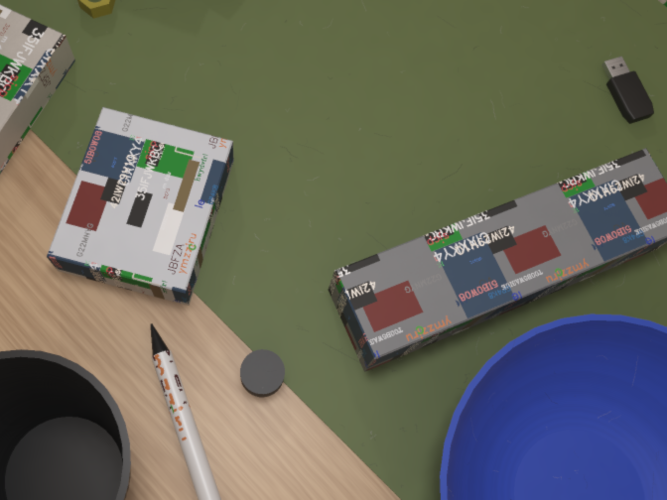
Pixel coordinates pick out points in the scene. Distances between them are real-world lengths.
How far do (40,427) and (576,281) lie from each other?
0.954 feet

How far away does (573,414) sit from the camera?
425mm

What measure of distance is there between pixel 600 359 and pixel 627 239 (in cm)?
6.4

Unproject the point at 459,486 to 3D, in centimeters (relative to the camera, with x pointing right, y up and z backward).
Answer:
(6.0, -11.2, -38.6)

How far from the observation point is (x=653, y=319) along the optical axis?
1.480ft

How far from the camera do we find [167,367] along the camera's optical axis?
1.340ft

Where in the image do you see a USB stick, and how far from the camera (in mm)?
(627, 91), 485 mm

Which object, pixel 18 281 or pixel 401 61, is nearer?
pixel 18 281

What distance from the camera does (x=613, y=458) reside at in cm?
42.1

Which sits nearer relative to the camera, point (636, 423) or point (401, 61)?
point (636, 423)

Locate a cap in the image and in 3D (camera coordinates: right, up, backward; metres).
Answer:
[262, 373], at (-0.036, -0.063, -0.409)

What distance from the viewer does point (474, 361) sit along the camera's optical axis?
1.423 feet

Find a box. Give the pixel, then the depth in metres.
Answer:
(504, 258), 0.412 metres

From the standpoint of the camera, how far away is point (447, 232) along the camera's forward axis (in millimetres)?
413

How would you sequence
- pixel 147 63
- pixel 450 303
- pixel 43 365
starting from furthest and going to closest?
1. pixel 147 63
2. pixel 450 303
3. pixel 43 365

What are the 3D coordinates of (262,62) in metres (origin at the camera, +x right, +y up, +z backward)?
(-0.042, 0.111, -0.477)

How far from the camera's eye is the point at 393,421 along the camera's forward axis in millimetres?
420

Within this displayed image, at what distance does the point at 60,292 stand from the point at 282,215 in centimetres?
12.7

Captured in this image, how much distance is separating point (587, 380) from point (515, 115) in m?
0.161

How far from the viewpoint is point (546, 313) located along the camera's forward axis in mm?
446
